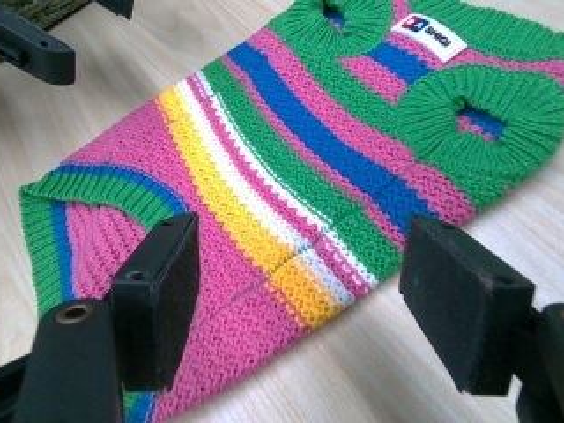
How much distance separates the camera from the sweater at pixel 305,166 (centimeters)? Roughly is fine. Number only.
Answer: 17
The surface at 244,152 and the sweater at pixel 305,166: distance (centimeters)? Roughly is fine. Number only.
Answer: 3
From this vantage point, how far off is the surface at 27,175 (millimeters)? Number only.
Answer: 233
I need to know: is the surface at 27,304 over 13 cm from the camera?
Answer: yes
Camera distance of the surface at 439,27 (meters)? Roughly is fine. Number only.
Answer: 0.19
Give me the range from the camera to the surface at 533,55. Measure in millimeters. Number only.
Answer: 174
